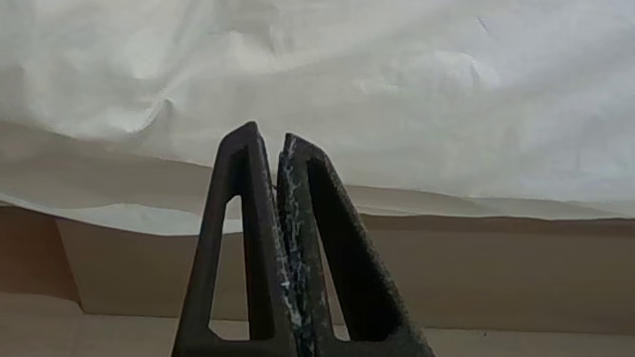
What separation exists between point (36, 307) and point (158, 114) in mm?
536

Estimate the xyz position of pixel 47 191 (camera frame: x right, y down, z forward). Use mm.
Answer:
(-259, 13, 561)

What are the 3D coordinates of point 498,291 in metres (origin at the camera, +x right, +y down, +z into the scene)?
(0.227, 0.145, 0.820)

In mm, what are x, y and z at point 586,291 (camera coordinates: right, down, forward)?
(335, 143, 825)

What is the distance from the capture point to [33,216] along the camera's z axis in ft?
3.11

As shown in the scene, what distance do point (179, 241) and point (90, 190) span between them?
184 mm

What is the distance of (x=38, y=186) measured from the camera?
1.841 ft

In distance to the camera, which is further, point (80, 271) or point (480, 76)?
point (80, 271)

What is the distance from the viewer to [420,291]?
32.04 inches

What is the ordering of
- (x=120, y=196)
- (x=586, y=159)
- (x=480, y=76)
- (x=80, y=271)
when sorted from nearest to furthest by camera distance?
(x=480, y=76) < (x=586, y=159) < (x=120, y=196) < (x=80, y=271)

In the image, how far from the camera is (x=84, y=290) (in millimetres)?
792

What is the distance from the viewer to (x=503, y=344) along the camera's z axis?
0.88m

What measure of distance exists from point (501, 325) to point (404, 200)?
395mm

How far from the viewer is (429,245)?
744mm

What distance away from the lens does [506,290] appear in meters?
0.82

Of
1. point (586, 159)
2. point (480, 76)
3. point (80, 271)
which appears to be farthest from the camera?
point (80, 271)

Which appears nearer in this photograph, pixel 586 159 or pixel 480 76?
pixel 480 76

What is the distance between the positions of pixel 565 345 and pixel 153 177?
2.085ft

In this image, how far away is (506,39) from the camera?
44.5 centimetres

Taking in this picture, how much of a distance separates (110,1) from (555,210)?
0.41 metres

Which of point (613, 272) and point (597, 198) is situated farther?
point (613, 272)

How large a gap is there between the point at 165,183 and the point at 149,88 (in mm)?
127

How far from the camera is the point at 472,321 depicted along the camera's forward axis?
867 millimetres
